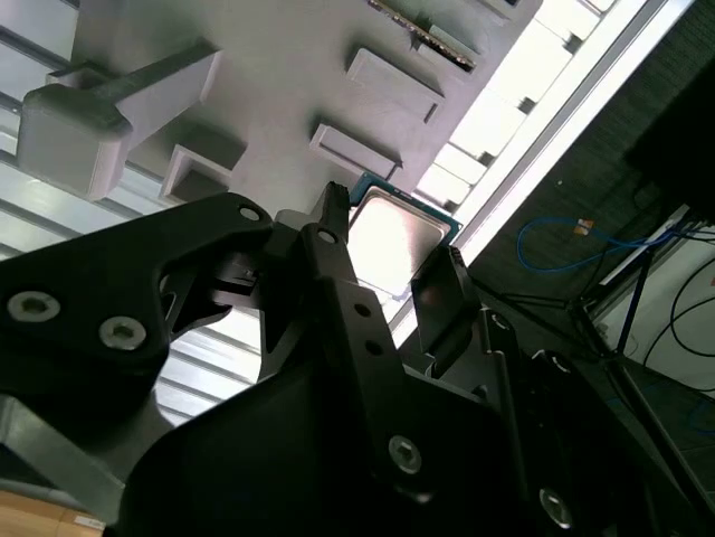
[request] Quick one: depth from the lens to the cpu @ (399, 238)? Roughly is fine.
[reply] 6in
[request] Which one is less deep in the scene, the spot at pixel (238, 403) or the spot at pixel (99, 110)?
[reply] the spot at pixel (238, 403)
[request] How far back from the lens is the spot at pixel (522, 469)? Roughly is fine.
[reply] 3in
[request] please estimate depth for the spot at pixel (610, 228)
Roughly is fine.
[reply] 50in
